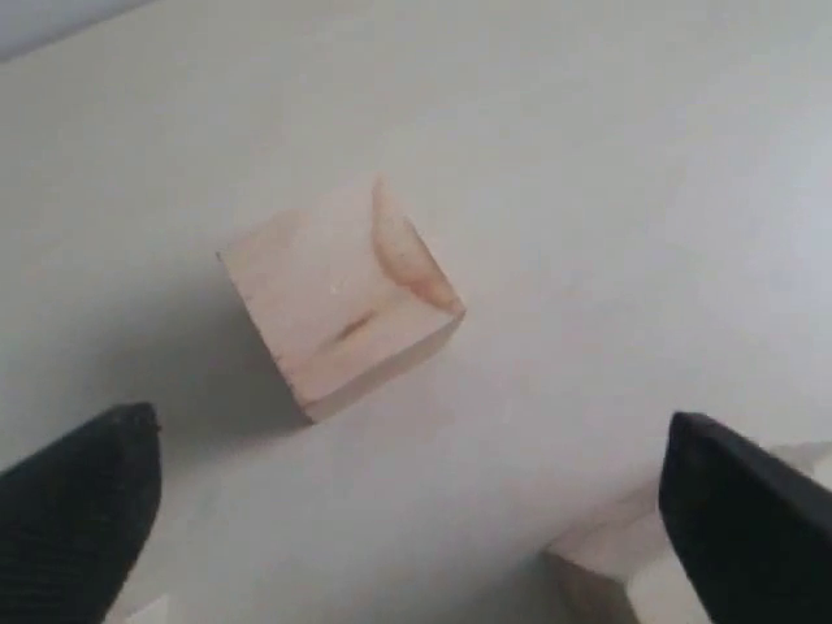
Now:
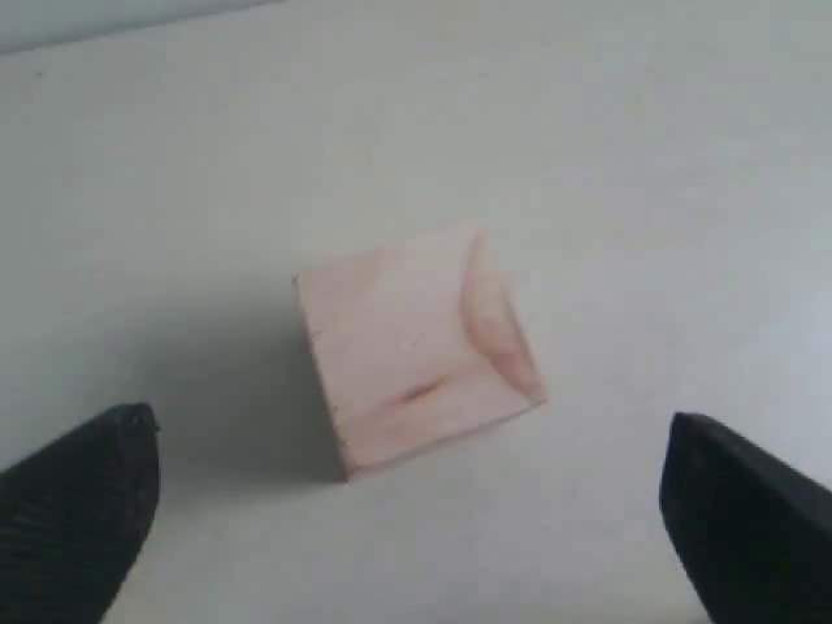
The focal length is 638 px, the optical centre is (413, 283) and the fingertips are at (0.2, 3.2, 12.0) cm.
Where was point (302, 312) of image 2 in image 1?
[233, 283]
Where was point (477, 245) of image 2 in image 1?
[379, 189]
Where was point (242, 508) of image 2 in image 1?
[220, 466]
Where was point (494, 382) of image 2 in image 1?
[417, 306]
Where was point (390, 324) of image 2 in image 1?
[314, 275]
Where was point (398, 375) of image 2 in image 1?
[330, 317]
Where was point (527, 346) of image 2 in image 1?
[439, 268]
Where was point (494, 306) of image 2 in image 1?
[403, 240]
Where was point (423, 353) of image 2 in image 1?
[349, 294]
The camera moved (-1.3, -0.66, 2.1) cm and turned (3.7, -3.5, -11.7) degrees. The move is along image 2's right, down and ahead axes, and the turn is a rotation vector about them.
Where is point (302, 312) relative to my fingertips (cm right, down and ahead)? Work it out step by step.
Match in image 1: (233, 283)
Lens distortion: small
Corrected for the turn = (233, 283) rotated by (-3.7, 3.5, 11.7) degrees = (274, 292)
Parallax in x = 274 - 302 = -28 px
Pixels from centre = 274 - 413 = -139 px
Depth = (focal length × move right - pixels from centre × move ahead) / parallax = (638 × (-1.3) - (-139) × 2.1) / (-28) = (-829.4 - (-291.9)) / (-28) = -537.5 / (-28) = 19.2 cm
Right of the camera = (x - centre x) × depth / focal length = (302 - 413) × 19.2 / 638 = -3.3 cm
Down from the camera = (y - centre y) × depth / focal length = (312 - 283) × 19.2 / 638 = 0.9 cm
Offset = (right, down, depth) - fingertips = (-3.3, 0.9, 19.2) - (0.2, 3.2, 12.0) = (-3.5, -2.3, 7.2) cm
Between the fingers? no
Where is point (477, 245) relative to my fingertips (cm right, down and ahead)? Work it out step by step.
Match in image 1: (379, 189)
Lens distortion: small
Corrected for the turn = (379, 189) rotated by (-3.7, 3.5, 11.7) degrees = (433, 230)
Parallax in x = 433 - 477 = -44 px
Pixels from centre = 433 - 413 = 20 px
Depth = (focal length × move right - pixels from centre × move ahead) / parallax = (638 × (-1.3) - 20 × 2.1) / (-44) = (-829.4 - 42) / (-44) = -871.4 / (-44) = 19.8 cm
Right of the camera = (x - centre x) × depth / focal length = (477 - 413) × 19.8 / 638 = 2.0 cm
Down from the camera = (y - centre y) × depth / focal length = (245 - 283) × 19.8 / 638 = -1.2 cm
Offset = (right, down, depth) - fingertips = (2.0, -1.2, 19.8) - (0.2, 3.2, 12.0) = (1.8, -4.4, 7.8) cm
Between the fingers? no
